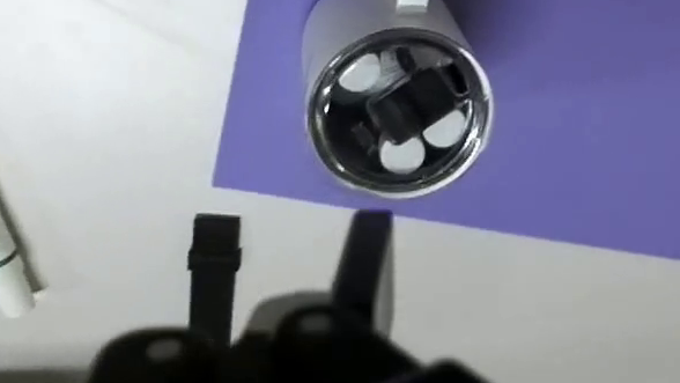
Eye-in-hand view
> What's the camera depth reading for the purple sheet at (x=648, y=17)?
47.2 cm.
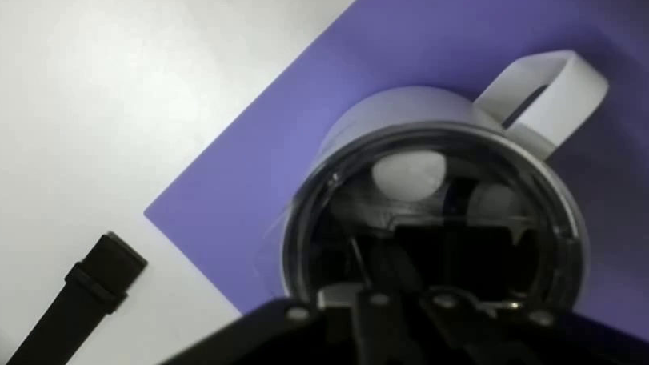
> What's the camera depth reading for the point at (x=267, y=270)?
28.4 cm.
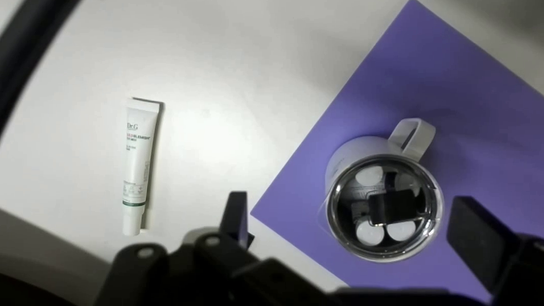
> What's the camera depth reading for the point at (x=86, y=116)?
40.0 cm.
